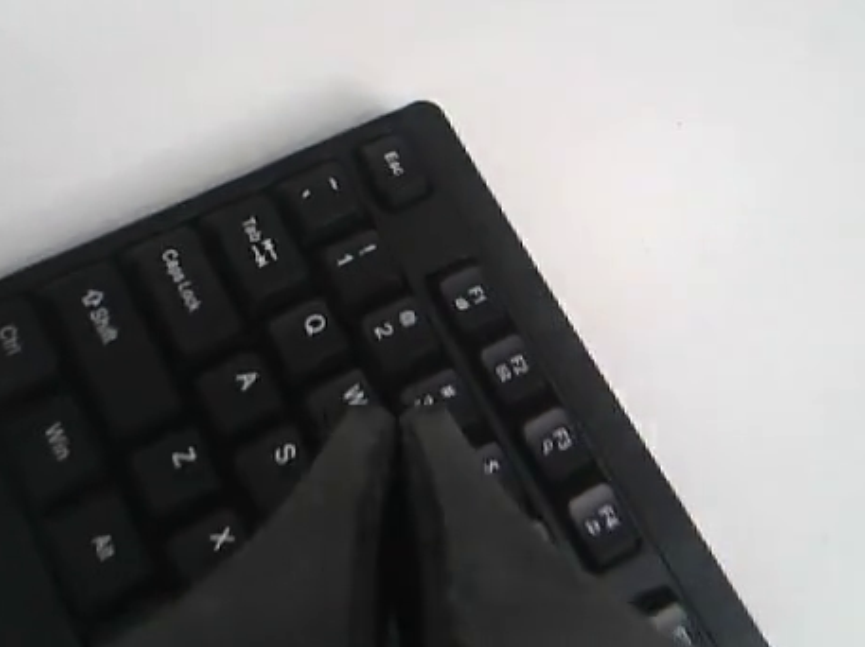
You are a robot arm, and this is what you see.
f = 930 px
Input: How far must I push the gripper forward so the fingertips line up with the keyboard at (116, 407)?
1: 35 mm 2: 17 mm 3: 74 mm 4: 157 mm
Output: 3
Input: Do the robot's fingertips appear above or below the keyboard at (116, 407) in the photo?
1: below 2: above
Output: 1
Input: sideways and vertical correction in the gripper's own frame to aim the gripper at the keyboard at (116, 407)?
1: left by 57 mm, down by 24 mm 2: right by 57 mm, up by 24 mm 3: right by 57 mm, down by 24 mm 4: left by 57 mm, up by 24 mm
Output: 1
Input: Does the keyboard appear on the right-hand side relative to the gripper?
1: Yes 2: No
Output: 2
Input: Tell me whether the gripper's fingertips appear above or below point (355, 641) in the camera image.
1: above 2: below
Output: 1
